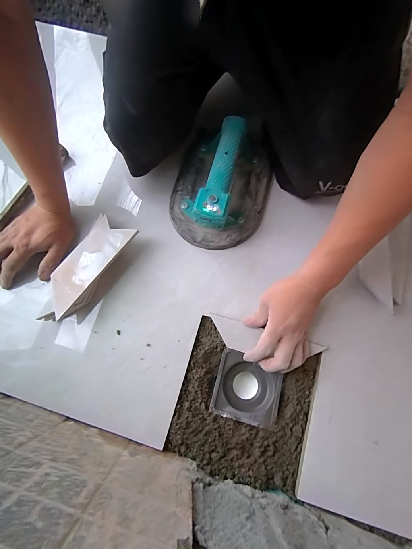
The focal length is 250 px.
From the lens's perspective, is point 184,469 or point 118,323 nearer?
point 184,469

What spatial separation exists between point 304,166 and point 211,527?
0.47 meters

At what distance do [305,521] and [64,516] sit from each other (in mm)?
283

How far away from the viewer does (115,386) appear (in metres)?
0.38

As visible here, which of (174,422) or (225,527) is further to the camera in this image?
(174,422)

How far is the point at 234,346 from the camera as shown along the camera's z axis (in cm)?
40.8

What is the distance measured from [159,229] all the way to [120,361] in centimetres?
23.0

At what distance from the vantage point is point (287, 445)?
0.38 meters

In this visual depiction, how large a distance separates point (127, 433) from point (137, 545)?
0.583ft

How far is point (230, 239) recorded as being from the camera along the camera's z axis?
0.44m

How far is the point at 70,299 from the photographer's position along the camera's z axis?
1.231 ft

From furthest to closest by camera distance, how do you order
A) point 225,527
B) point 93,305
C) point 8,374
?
point 8,374 > point 93,305 > point 225,527

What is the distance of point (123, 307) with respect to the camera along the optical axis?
0.42m

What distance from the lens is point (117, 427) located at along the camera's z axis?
36.5 cm

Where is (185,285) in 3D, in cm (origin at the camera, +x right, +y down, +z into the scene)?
(-3.6, 1.8, 43.0)

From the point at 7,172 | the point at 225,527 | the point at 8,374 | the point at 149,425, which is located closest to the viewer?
the point at 225,527

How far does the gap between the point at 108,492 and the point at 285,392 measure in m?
0.27

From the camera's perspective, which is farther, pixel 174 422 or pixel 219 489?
pixel 174 422

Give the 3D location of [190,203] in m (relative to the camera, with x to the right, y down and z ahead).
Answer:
(-0.029, -0.127, 0.449)

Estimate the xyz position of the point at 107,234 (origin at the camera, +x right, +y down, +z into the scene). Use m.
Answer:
(-0.161, -0.066, 0.410)

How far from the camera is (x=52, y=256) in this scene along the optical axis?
1.331 ft

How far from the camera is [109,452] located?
319 millimetres

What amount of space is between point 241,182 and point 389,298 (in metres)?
0.31
